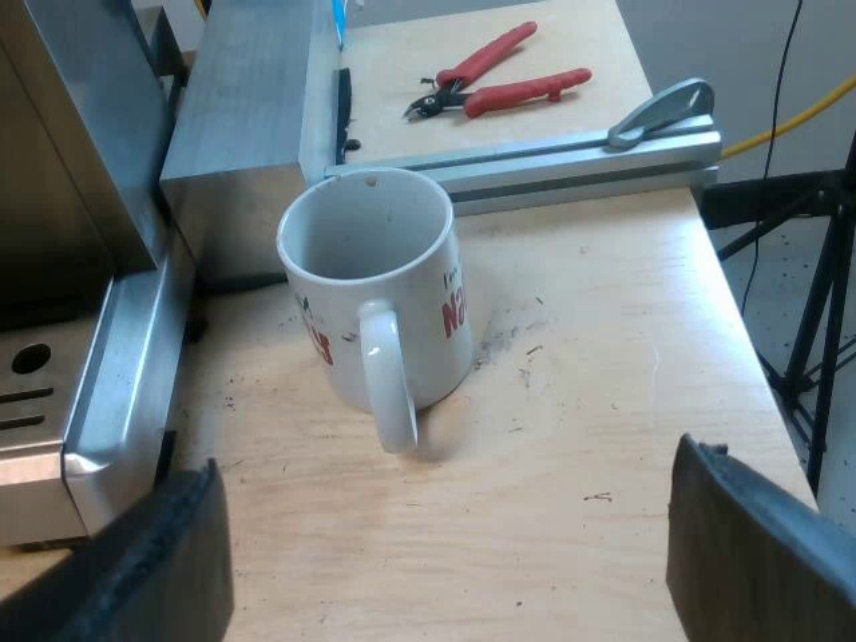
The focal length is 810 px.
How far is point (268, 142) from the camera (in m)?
0.458
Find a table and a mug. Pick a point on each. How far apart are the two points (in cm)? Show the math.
Table: at (602, 388), depth ≈ 41.0 cm
Mug: at (401, 335), depth ≈ 37.3 cm
Offset across the image ≈ 10.3 cm
Depth offset = 41.0 − 37.3 = 3.7 cm
Total distance = √(offset across the image² + depth offset²) = √(10.3² + 3.7²) = 10.9 cm
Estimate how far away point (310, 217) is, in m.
0.399
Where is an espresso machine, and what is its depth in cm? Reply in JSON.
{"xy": [114, 388], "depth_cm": 38.3}
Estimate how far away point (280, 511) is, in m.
0.387
